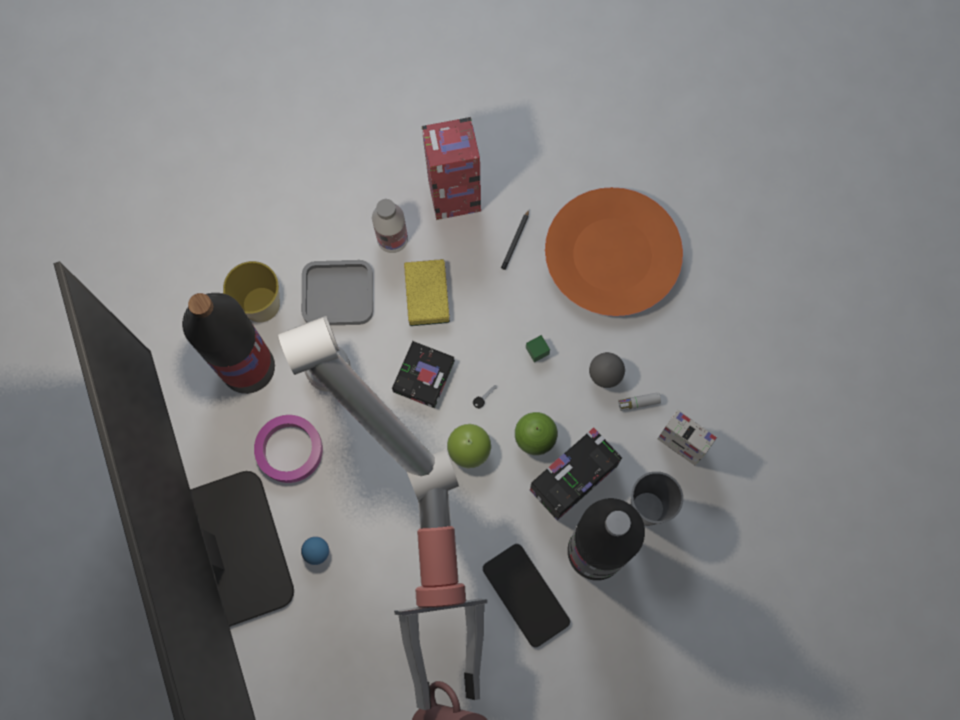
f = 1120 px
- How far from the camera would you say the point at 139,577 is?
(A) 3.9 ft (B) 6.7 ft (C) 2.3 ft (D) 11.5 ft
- A
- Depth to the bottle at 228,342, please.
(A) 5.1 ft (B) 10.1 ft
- A
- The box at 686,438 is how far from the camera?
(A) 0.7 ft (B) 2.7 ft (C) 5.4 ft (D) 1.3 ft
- C
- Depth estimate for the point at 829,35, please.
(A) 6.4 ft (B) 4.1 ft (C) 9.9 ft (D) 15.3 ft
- A
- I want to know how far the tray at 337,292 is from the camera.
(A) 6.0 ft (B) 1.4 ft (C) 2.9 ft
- A
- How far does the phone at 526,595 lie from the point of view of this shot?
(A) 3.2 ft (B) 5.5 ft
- B
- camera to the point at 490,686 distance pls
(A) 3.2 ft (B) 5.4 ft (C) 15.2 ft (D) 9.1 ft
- B
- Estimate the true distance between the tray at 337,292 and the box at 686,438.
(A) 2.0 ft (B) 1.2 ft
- A
